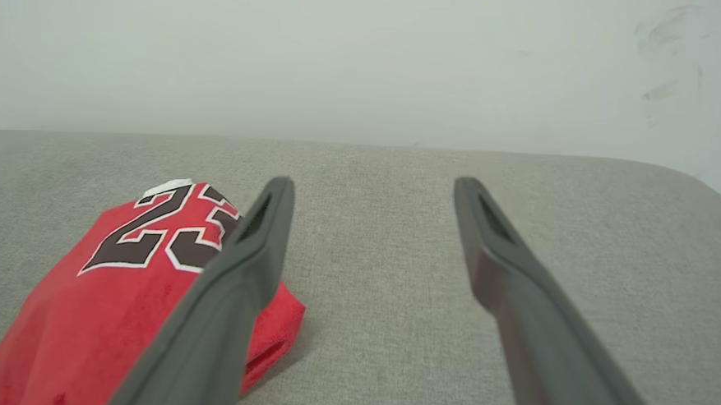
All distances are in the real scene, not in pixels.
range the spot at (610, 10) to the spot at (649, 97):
15 cm
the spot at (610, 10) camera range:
51 cm
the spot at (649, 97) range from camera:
57 cm
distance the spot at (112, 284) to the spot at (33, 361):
5 cm
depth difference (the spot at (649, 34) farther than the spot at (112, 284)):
31 cm
